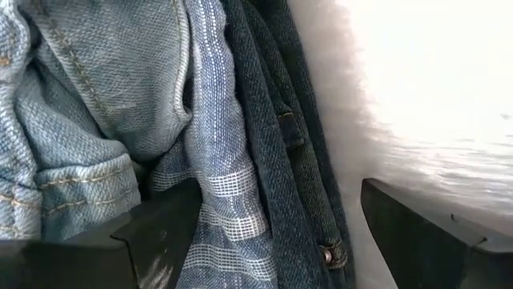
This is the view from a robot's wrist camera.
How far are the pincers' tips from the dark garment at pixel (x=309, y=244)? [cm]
2.4 centimetres

